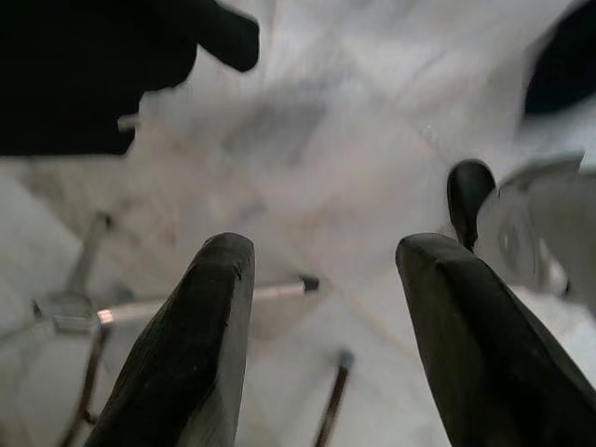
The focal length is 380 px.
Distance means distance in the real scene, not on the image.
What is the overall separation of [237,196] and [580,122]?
54.2 centimetres

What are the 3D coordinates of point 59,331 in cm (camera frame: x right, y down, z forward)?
(-25.7, 11.6, 40.4)

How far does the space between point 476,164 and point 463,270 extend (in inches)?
22.23

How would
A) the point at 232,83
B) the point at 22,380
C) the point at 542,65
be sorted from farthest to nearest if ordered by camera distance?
the point at 22,380 > the point at 232,83 > the point at 542,65

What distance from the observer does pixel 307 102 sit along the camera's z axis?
0.627 m

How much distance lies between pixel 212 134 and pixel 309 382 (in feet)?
1.590

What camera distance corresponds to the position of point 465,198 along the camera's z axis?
56.7 cm

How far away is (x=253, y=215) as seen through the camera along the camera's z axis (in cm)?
67.7

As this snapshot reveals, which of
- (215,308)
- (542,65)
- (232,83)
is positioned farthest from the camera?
(232,83)

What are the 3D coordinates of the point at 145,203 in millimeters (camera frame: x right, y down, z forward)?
(-300, -38, 737)

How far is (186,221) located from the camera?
2.338ft

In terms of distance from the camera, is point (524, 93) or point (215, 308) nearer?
point (215, 308)

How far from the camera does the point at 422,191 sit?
0.606 m

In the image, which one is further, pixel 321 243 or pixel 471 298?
pixel 321 243

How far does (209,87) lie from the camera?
662mm

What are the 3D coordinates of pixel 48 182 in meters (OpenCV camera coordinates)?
(-0.541, -0.089, 0.814)

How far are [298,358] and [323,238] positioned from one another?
22.9cm

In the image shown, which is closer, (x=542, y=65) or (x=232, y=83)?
(x=542, y=65)

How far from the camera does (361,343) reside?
2.177 feet

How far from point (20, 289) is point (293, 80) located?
0.779 metres

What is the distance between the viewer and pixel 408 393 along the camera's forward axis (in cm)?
65.8

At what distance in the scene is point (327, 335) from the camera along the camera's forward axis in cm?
67.6

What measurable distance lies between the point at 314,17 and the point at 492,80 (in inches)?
11.52
